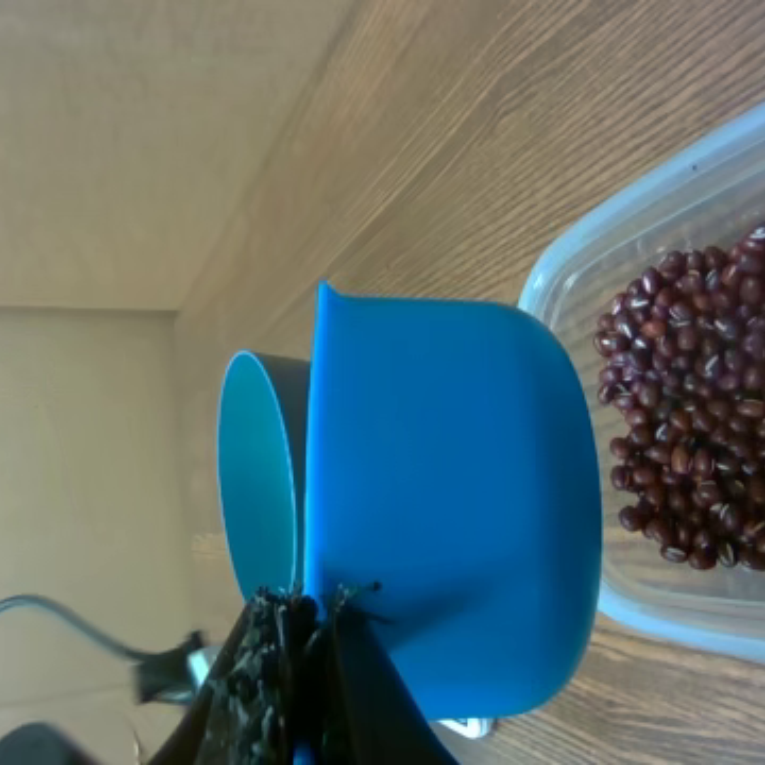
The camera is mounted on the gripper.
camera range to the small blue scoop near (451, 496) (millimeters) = 100
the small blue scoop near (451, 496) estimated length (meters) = 0.07
